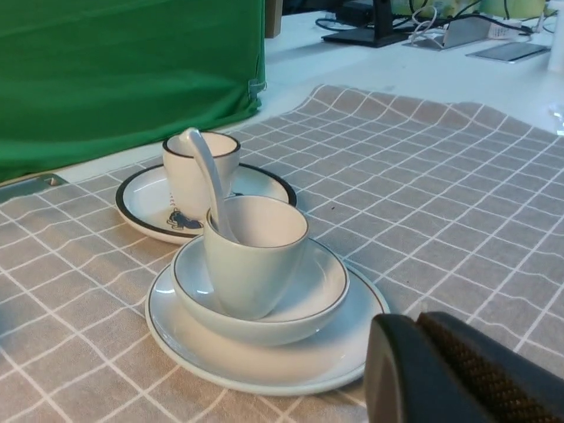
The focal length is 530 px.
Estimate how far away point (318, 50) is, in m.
1.36
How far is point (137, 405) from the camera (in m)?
0.34
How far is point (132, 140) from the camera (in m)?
0.74
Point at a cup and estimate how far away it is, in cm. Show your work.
Location: (253, 265)
Endpoints: (204, 245), (297, 269)
Apparent size = sqrt((297 - 204)^2 + (269 - 245)^2) = 96 px
True size: about 6.6 cm
Depth = focal length * true size / apparent size = 530 * 6.6 / 96 = 36.4 cm
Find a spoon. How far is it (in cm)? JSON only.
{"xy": [191, 137], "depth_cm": 35.6}
